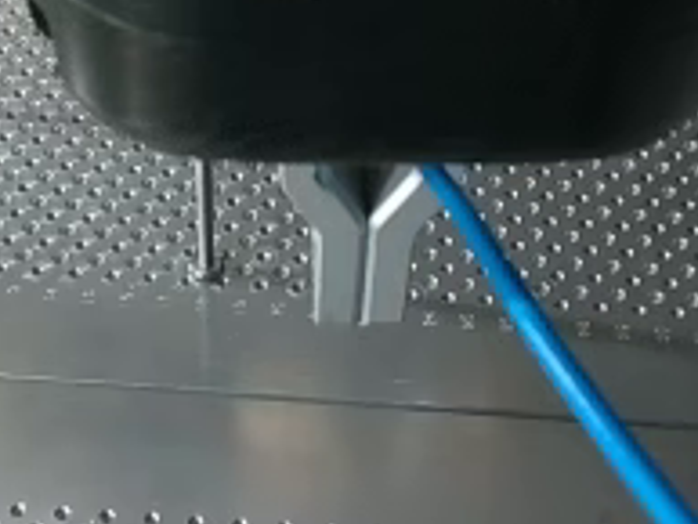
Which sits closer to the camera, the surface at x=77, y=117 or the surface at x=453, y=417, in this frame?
the surface at x=453, y=417
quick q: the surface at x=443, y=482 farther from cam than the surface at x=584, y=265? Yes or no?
no
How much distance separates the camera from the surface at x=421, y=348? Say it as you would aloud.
twenty-two inches
